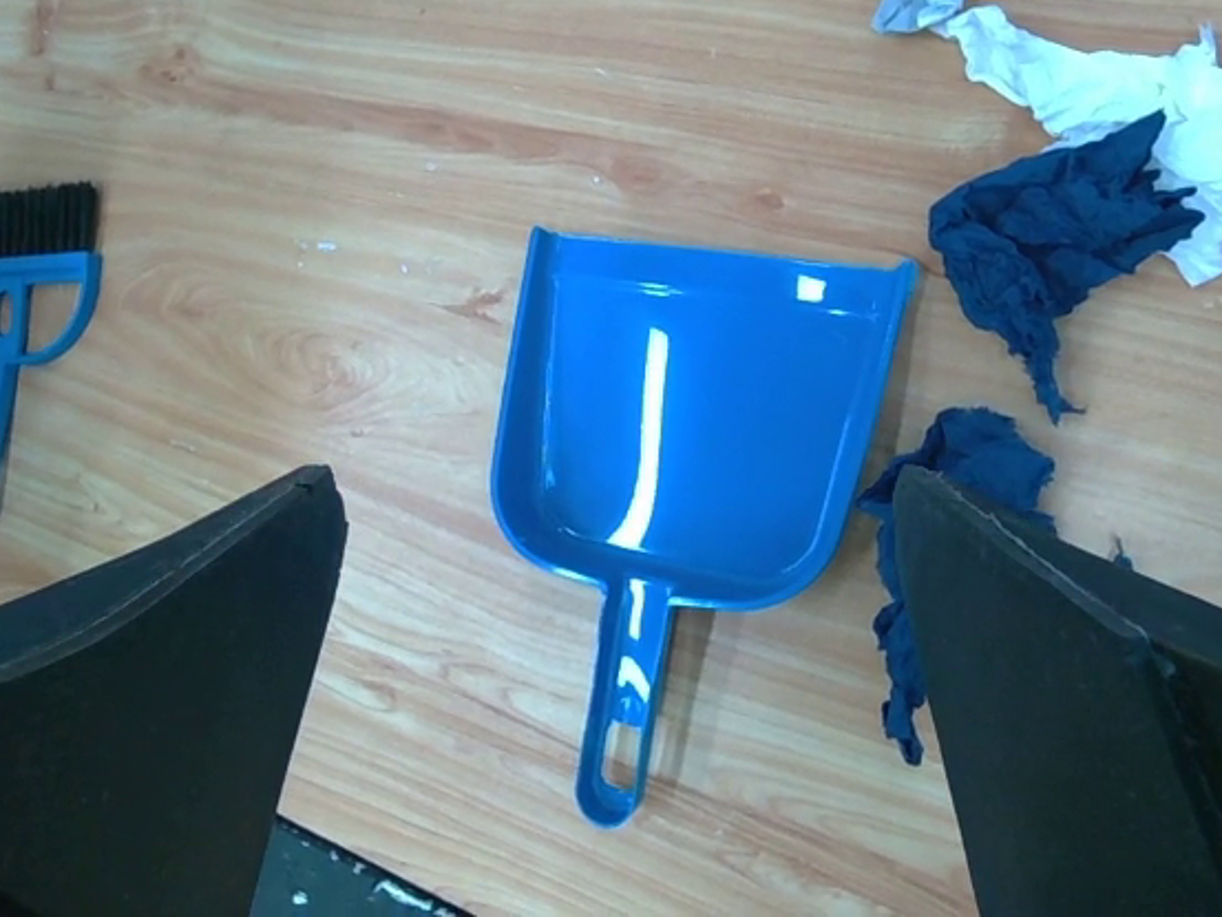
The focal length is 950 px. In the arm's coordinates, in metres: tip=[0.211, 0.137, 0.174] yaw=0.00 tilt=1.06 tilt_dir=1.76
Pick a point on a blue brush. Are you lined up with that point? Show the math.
Blue brush: pixel (7, 299)
Where the gripper would land if lowered straight down: (773, 513)
Offset right in the picture ≈ -0.349 m
Offset up in the picture ≈ 0.101 m
Picture right, in the arm's axes = (cos(yaw), sin(yaw)) = (cos(0.00), sin(0.00)) = (1.000, 0.000)
Picture up, in the arm's axes = (-sin(yaw), cos(yaw)) = (0.000, 1.000)
Move = offset right × picture right + offset up × picture up = -0.349 × (1.000, 0.000) + 0.101 × (0.000, 1.000) = (-0.349, 0.101) m
Target = tip + move = (0.211, 0.137) + (-0.349, 0.101) = (-0.138, 0.238) m
Length of the move = √((-0.349)² + 0.101²) = 0.363 m
Lined up (within 0.02 m)? 0.363 ≥ 0.02, so no
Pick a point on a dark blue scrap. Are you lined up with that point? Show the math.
Dark blue scrap: pixel (980, 449)
Where the gripper would land if lowered straight down: (773, 513)
Offset right in the picture ≈ 0.063 m
Offset up in the picture ≈ 0.017 m
Picture right, in the arm's axes = (cos(yaw), sin(yaw)) = (cos(0.00), sin(0.00)) = (1.000, 0.000)
Picture up, in the arm's axes = (-sin(yaw), cos(yaw)) = (0.000, 1.000)
Move = offset right × picture right + offset up × picture up = 0.063 × (1.000, 0.000) + 0.017 × (0.000, 1.000) = (0.063, 0.017) m
Target = tip + move = (0.211, 0.137) + (0.063, 0.017) = (0.274, 0.154) m
Length of the move = √(0.063² + 0.017²) = 0.065 m
Lined up (within 0.02 m)? 0.065 ≥ 0.02, so no
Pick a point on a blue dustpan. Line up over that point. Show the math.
Blue dustpan: pixel (697, 409)
Where the gripper would land if lowered straight down: (773, 513)
Offset right in the picture ≈ -0.024 m
Offset up in the picture ≈ 0.034 m
Picture right, in the arm's axes = (cos(yaw), sin(yaw)) = (cos(0.00), sin(0.00)) = (1.000, 0.000)
Picture up, in the arm's axes = (-sin(yaw), cos(yaw)) = (0.000, 1.000)
Move = offset right × picture right + offset up × picture up = -0.024 × (1.000, 0.000) + 0.034 × (0.000, 1.000) = (-0.024, 0.034) m
Target = tip + move = (0.211, 0.137) + (-0.024, 0.034) = (0.187, 0.171) m
Length of the move = √((-0.024)² + 0.034²) = 0.042 m
Lined up before the move (within 0.02 m)? 0.042 ≥ 0.02, so no
